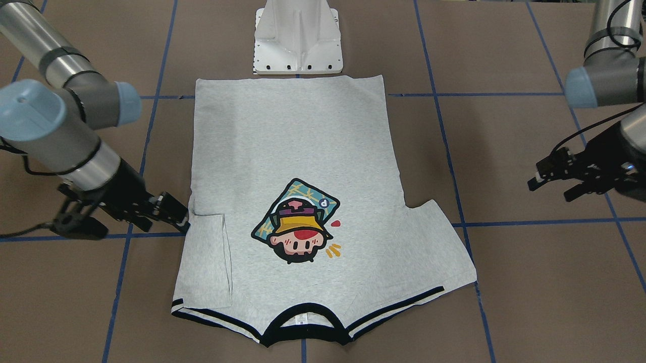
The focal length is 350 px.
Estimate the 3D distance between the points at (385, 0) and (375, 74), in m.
0.32
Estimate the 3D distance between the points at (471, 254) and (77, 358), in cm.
87.2
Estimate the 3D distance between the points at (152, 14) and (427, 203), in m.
1.03
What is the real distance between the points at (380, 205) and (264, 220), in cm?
28.9
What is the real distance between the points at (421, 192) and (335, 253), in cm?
27.6
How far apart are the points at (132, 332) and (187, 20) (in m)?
0.92
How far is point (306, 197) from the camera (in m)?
0.86
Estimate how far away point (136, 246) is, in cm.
80.2
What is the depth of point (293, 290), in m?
0.78
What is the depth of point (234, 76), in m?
1.02
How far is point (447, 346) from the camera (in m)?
0.74
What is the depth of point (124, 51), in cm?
104.0
